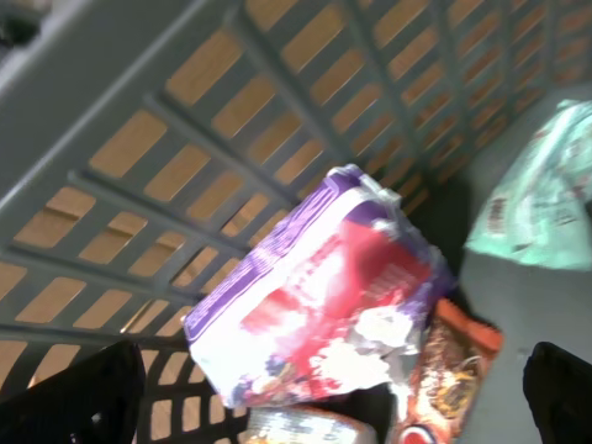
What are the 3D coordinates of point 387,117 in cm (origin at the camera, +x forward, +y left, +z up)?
(19.6, -4.6, 5.2)

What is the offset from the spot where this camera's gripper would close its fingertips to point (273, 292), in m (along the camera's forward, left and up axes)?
(0.093, 0.018, 0.001)

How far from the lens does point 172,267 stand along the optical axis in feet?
0.622

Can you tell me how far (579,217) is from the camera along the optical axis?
8.43 inches

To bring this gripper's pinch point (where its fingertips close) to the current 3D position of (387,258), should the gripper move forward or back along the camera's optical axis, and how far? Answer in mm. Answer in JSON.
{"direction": "forward", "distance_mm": 82}

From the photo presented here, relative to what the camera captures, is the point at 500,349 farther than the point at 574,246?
Yes

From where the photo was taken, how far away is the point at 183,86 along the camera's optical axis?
13.3 cm

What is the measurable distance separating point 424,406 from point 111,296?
182mm

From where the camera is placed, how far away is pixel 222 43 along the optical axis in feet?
0.424

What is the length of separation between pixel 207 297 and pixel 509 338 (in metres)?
0.190

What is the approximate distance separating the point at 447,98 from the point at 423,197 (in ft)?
0.275

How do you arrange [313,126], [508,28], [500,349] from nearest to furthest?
1. [313,126]
2. [508,28]
3. [500,349]

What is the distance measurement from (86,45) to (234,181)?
7.5cm

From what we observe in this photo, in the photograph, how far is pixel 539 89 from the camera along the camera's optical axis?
0.258 meters

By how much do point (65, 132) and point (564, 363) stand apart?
0.143 metres

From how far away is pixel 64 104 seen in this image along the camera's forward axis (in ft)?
0.393

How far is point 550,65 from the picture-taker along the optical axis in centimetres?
24.3

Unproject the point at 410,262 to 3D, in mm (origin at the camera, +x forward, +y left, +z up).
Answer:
(190, -55, -19)

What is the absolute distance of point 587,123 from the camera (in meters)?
0.219

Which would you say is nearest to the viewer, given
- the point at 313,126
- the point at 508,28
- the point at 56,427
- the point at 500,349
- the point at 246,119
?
the point at 56,427

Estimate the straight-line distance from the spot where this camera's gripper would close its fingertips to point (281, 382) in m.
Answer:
0.113

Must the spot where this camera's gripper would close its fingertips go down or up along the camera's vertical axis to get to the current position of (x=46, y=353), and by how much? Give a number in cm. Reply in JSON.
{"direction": "down", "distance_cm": 2.4}

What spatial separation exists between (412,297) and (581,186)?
130 mm

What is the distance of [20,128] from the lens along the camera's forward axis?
0.119 meters

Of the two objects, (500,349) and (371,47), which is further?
(500,349)

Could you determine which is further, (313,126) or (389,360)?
(389,360)

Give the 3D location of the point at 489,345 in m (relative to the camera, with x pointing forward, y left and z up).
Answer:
(0.246, -0.124, -0.080)
